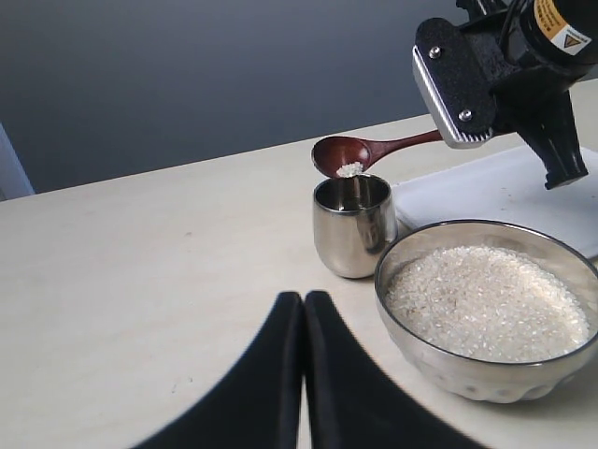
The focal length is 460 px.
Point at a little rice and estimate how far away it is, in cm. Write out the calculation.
Location: (349, 169)
Endpoints: (336, 174), (362, 167)
Span in pixels = sqrt((362 - 336)^2 + (174 - 167)^2) = 27 px
Physical span: about 2.6 cm
Distance from the camera = focal length * physical span / span in pixels = 460 * 2.6 / 27 = 44.3 cm
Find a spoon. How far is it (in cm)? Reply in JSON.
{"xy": [360, 152], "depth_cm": 45.1}
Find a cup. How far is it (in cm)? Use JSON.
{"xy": [353, 228], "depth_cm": 39.4}
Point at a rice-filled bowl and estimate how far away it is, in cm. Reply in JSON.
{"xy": [440, 364], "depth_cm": 27.7}
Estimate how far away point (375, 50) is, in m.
0.987
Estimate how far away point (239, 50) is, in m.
0.927
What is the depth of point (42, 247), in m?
0.559
